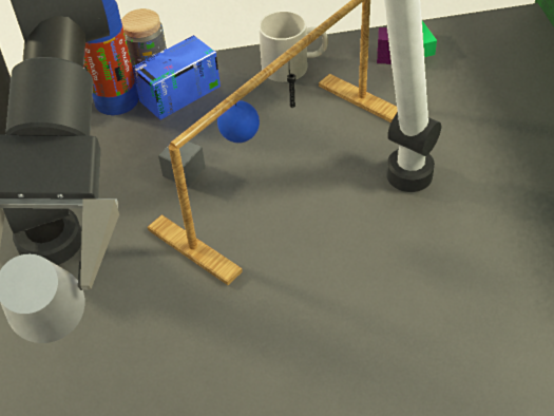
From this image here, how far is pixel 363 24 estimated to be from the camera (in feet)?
4.100

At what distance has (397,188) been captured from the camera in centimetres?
123.4

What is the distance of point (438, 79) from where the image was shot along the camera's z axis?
1400 mm

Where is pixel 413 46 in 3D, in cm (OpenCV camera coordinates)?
(16.4, -19.4, 99.4)

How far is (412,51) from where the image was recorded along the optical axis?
3.281 ft

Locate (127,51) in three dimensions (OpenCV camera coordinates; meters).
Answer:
(-0.241, -0.253, 1.321)

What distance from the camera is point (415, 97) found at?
108.1 centimetres

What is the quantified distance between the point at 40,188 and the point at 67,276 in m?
0.079

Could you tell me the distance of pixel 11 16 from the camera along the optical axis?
8.689 feet

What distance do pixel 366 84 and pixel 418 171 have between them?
0.206 m

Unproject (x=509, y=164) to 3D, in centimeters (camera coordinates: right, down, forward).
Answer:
(35.6, -6.7, 126.3)

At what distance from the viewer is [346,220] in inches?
47.42

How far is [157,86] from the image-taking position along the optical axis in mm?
1316

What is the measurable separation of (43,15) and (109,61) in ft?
1.822

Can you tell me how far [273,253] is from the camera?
1.169m
